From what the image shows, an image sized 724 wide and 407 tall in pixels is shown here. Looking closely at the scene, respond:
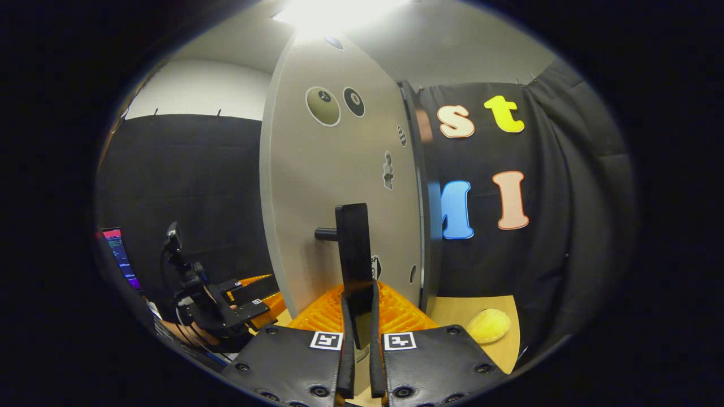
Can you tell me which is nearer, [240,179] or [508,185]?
[508,185]

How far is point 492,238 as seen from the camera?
2.158 feet

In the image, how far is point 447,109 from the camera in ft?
2.46

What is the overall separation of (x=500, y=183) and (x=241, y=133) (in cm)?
165.8

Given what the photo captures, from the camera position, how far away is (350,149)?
0.532ft

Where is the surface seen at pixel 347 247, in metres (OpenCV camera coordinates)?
(-0.010, 0.028, 0.107)

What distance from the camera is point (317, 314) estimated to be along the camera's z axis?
87 mm

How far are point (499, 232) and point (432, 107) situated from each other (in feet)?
2.60

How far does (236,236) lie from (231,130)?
0.88 meters

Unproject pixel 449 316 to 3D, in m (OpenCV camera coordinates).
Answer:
(0.382, 0.543, 0.592)

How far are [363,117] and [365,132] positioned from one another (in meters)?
0.02

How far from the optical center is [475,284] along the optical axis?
2.257 ft

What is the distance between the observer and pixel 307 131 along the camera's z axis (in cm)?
11.7

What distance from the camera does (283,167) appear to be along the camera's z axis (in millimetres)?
99

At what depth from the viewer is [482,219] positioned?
2.250ft

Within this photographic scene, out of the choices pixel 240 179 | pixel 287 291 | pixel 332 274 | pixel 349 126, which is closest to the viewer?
pixel 287 291

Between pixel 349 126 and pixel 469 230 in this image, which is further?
pixel 469 230

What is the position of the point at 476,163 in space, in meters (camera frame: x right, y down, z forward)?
(0.527, -0.234, 0.697)

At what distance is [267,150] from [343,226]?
7.0 centimetres

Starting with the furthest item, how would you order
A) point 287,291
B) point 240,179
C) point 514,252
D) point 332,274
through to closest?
point 240,179 > point 514,252 > point 332,274 > point 287,291

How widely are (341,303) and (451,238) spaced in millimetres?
782

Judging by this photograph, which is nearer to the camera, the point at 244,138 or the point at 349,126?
the point at 349,126

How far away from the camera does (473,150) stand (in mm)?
702
